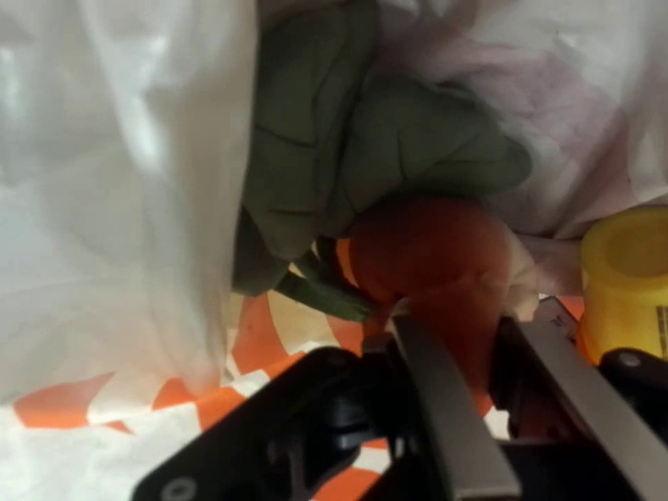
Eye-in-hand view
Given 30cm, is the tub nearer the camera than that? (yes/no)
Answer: Yes
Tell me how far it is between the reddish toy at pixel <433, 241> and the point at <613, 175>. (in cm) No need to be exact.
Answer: 6cm
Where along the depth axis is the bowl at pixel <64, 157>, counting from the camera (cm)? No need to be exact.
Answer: Not visible
